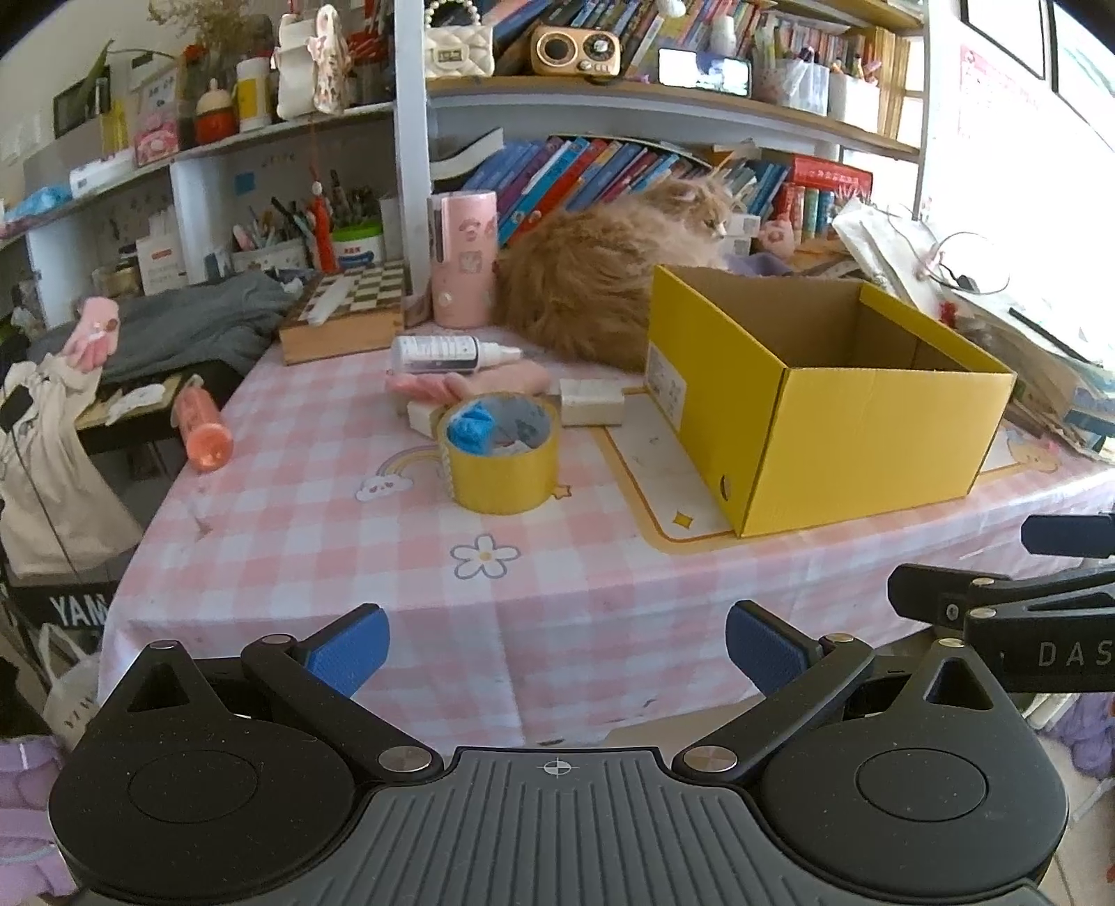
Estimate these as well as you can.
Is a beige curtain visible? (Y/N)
N
Give the pixel coordinates of an open yellow cardboard box.
<865, 426>
Please tell me the depth of the pink checked tablecloth at <335, 530> as seen from the camera. Use a full sentence.
The pink checked tablecloth at <335, 530> sits 0.323 meters from the camera.
